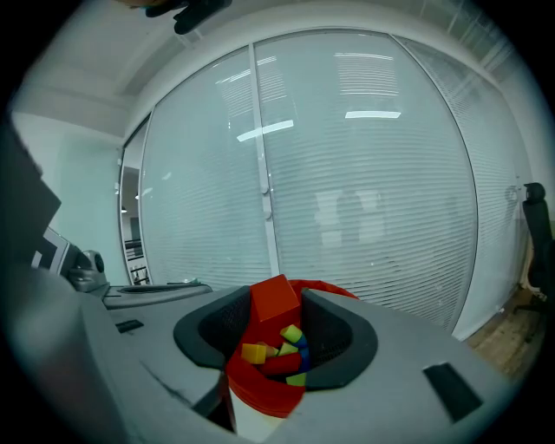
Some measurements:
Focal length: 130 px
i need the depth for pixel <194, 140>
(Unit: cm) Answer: 57.5
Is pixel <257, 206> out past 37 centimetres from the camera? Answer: yes
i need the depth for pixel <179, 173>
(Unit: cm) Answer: 60.7
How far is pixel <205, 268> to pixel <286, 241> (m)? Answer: 0.439
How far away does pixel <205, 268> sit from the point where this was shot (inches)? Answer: 22.8
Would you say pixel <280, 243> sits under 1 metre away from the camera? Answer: yes
